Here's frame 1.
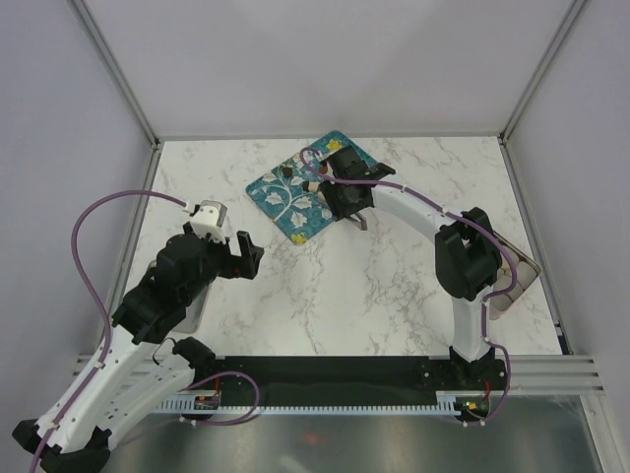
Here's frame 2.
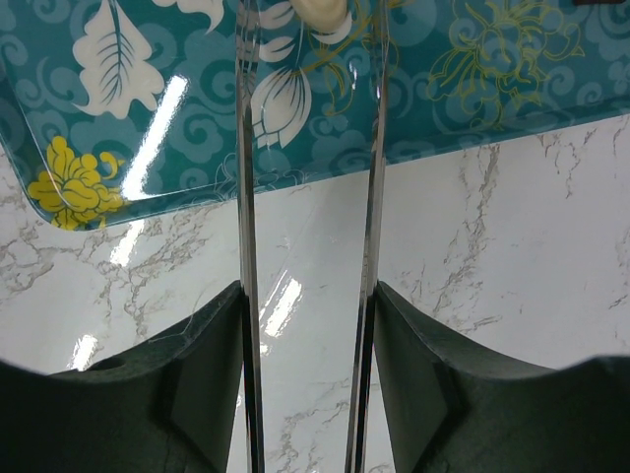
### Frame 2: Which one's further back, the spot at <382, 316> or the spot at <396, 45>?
the spot at <396, 45>

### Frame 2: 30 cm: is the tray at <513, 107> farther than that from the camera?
no

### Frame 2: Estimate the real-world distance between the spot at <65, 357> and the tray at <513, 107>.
31.0 cm

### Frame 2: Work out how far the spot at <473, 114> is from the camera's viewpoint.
20.5 cm

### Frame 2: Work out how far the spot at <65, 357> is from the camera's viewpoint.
24.9 cm

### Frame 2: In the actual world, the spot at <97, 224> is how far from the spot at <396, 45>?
18.1 cm

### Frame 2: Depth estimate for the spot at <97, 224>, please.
20.4 cm

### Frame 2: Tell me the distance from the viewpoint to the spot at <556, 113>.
20.4 cm

